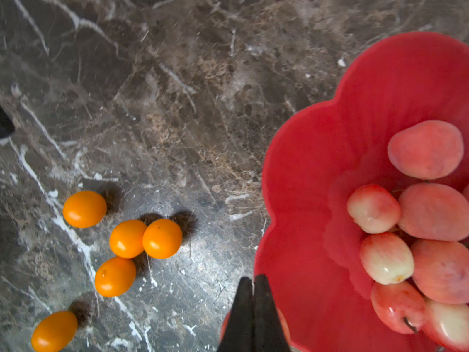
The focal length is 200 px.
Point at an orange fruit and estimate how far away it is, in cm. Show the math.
Location: (85, 208)
Edges: (80, 192), (89, 226)
Size in pixels = √((89 - 80)² + (226 - 192)²) = 35 px
Actual size ≈ 3.2 cm
Depth = focal length × actual size / size in pixels = 200 × 3.2 / 35 = 18.3 cm
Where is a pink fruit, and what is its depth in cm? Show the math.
Location: (448, 276)
Edges: (449, 241), (449, 303)
Size in pixels = 303 - 241 = 62 px
Actual size ≈ 4.1 cm
Depth = focal length × actual size / size in pixels = 200 × 4.1 / 62 = 13.2 cm
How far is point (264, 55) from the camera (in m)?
0.189
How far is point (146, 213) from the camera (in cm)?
20.4
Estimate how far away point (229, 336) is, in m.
0.061
